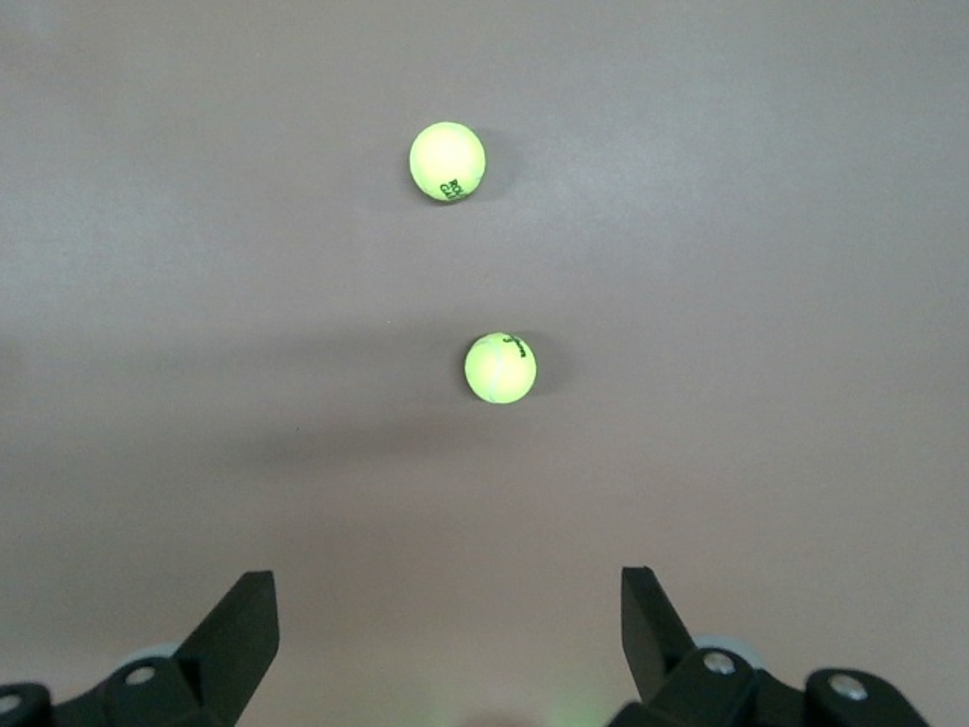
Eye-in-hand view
Does a 14 centimetres opening suffice to grasp the tennis ball at (445, 150) across its width?
yes

